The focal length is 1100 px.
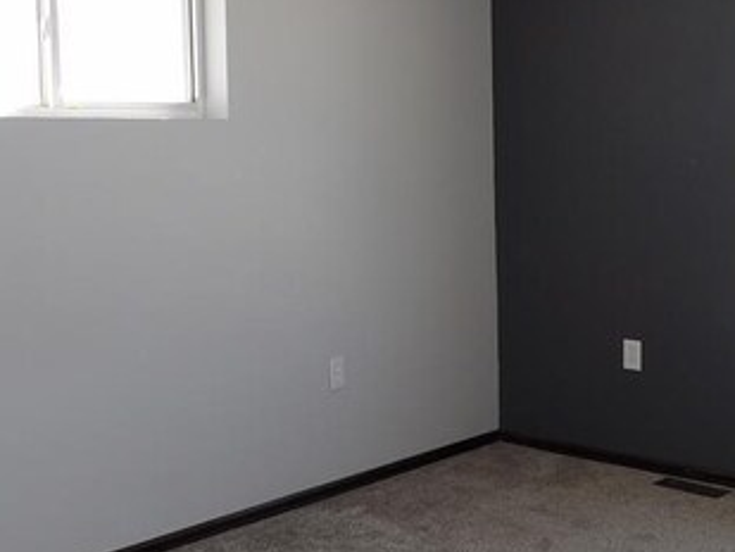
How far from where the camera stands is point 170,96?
3764 millimetres

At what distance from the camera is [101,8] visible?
11.6 ft

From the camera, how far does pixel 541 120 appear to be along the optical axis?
467 centimetres

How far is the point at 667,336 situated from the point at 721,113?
2.94 ft

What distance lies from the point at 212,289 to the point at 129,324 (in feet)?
1.14

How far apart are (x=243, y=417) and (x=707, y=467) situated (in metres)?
1.80

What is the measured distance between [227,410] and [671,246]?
182cm

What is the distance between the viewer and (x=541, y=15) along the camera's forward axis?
4.61m

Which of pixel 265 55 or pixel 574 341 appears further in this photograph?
pixel 574 341

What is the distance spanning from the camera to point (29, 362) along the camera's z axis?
10.8 ft

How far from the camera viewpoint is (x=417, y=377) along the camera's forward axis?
4.58 meters

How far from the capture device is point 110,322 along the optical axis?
3486mm

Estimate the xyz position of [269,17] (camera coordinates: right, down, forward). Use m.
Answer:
(-0.34, -0.91, 3.87)

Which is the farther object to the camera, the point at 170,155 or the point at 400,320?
the point at 400,320

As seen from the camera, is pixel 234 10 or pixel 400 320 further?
pixel 400 320

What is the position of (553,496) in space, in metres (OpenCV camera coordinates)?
(0.69, 0.81, 4.13)

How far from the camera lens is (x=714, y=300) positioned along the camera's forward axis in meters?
4.19

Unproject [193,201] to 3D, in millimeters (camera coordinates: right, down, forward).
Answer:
(-579, -252, 3687)

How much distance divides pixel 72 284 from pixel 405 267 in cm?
153

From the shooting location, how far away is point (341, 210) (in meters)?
4.20

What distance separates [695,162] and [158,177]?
6.65ft
